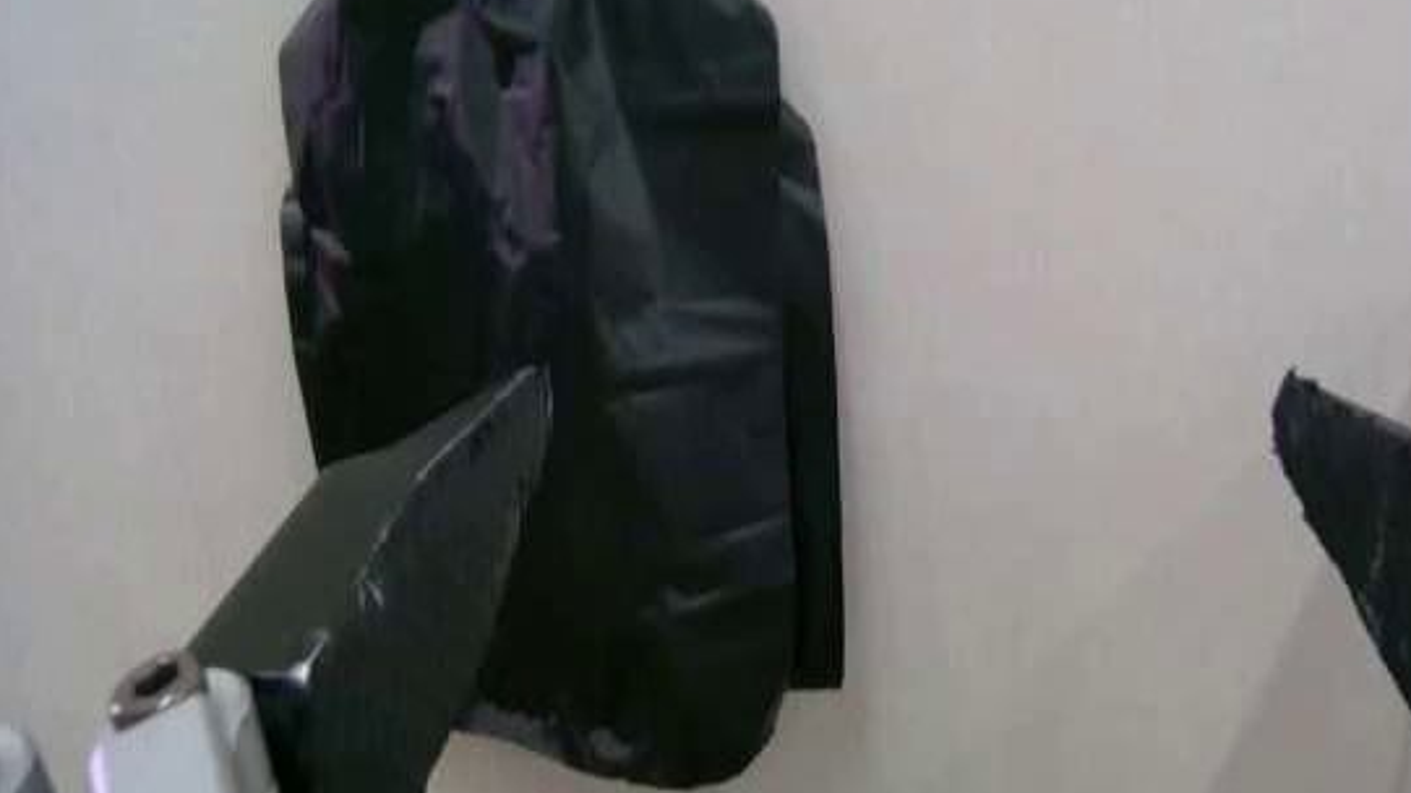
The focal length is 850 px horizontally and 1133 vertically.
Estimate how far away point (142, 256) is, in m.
0.492
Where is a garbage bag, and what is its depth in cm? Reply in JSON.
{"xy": [554, 168], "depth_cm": 40.2}
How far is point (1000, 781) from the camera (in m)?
0.575
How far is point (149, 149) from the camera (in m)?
0.475
